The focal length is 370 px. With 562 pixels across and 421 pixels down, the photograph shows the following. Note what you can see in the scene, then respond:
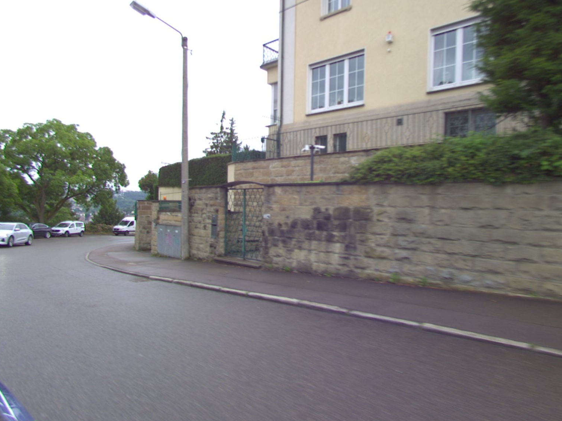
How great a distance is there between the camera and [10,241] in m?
24.9

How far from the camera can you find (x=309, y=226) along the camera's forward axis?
962 cm

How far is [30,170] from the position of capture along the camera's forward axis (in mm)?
43612

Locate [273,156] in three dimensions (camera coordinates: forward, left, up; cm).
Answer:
(1831, 36, 259)

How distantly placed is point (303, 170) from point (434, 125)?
4827 millimetres

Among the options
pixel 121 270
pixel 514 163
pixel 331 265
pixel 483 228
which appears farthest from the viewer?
pixel 121 270

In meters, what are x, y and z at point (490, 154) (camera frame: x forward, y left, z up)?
(6.62, -3.82, 1.00)

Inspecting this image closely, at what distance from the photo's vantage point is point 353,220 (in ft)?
28.6

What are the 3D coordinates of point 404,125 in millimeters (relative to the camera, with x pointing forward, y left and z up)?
(12760, -4334, 2892)

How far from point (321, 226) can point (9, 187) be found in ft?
112

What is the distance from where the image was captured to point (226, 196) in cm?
1238

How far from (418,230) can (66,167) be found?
4717 centimetres

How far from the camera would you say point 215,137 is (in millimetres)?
44003

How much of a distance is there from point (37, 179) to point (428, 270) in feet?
158

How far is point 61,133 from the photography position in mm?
42695

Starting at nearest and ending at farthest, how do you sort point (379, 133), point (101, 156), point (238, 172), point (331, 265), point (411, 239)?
point (411, 239) < point (331, 265) < point (379, 133) < point (238, 172) < point (101, 156)

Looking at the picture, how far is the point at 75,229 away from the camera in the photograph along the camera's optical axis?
43577 mm

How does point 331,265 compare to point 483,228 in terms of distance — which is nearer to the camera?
point 483,228

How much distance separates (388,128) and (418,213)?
6.32 meters

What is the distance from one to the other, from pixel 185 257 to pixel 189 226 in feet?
3.64

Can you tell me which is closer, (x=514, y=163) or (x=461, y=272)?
(x=514, y=163)

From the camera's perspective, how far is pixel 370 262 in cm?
835
